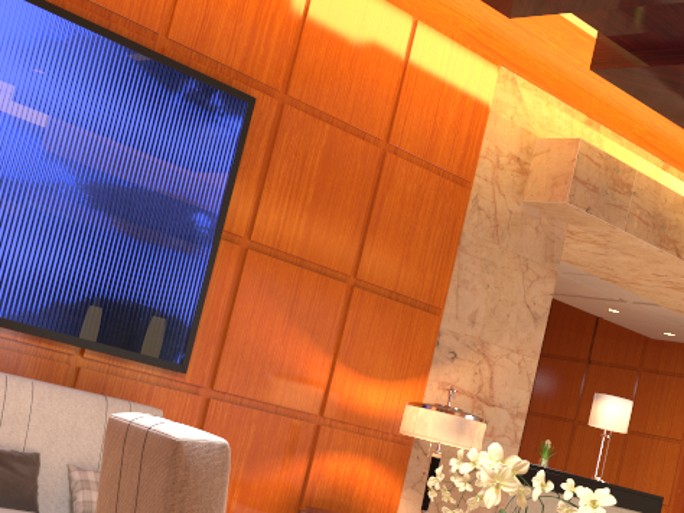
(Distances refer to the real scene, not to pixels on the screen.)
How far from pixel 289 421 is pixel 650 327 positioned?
8037 millimetres

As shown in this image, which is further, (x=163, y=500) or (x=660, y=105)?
(x=660, y=105)

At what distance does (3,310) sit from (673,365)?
1151 centimetres

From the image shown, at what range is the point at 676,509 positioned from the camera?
1527 centimetres

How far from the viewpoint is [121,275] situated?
609cm

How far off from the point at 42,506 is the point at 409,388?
265cm

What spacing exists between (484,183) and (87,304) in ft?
9.68

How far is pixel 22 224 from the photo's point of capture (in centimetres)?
572

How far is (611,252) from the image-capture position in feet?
30.2

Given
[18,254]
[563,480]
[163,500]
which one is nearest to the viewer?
[163,500]

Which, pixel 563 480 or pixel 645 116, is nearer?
pixel 645 116

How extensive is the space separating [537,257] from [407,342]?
133cm

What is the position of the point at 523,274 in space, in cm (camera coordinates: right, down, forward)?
(117, 12, 828)

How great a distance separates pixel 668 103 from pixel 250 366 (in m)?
2.83

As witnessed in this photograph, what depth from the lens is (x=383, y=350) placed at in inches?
291

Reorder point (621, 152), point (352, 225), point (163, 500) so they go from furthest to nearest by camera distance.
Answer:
point (621, 152), point (352, 225), point (163, 500)

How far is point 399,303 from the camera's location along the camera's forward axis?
7.45 metres

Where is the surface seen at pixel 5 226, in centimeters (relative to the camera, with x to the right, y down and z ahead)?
(-149, -13, 566)

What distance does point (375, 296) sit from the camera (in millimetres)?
7318

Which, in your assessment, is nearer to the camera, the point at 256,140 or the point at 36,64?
the point at 36,64

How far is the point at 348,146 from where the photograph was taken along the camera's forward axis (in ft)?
23.3

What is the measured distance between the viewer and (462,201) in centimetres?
777

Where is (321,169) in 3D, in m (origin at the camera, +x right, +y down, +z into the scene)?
(-0.11, -0.47, 6.97)
